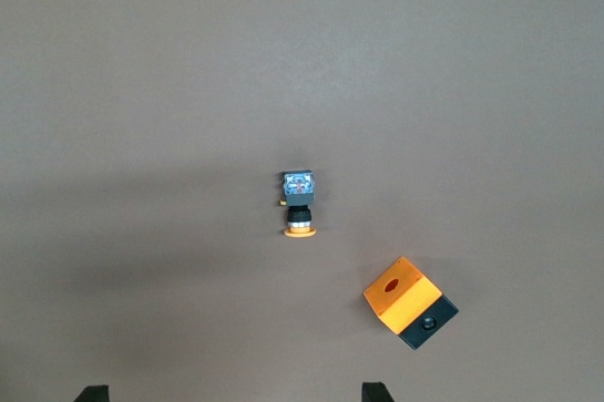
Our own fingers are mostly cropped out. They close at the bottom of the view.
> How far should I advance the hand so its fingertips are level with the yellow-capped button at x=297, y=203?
13.7 inches
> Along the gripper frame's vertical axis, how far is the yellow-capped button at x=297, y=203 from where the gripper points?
2.3 inches up
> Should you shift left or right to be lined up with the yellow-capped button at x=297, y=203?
right
